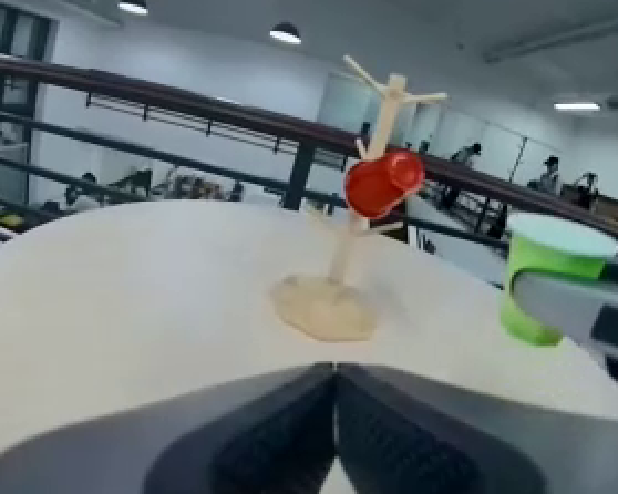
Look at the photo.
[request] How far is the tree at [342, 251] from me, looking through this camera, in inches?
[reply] Roughly 18.2 inches.
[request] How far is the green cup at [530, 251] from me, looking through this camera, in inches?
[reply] Roughly 6.9 inches.
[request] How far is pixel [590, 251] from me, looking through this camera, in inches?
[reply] Roughly 6.4 inches.
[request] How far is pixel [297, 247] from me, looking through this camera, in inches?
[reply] Roughly 27.0 inches.
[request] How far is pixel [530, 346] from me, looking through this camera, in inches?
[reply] Roughly 20.4 inches.
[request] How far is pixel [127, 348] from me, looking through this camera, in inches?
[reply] Roughly 12.9 inches.
